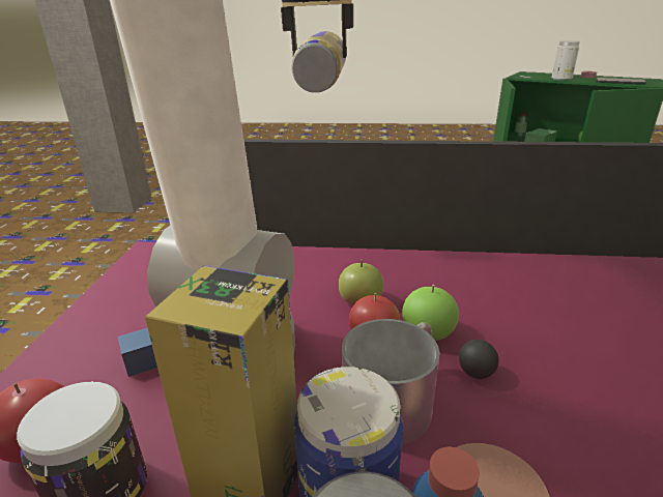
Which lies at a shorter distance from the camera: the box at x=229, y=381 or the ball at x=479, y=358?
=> The box is closer.
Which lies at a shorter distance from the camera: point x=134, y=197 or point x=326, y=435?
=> Point x=326, y=435 is closer.
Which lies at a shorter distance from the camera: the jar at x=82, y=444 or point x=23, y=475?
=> The jar at x=82, y=444 is closer.
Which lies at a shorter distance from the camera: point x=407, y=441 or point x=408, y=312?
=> Point x=407, y=441 is closer.
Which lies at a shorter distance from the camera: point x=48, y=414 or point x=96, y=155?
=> Point x=48, y=414 is closer.
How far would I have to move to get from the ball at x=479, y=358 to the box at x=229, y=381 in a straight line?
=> It comes to 11.6 inches.
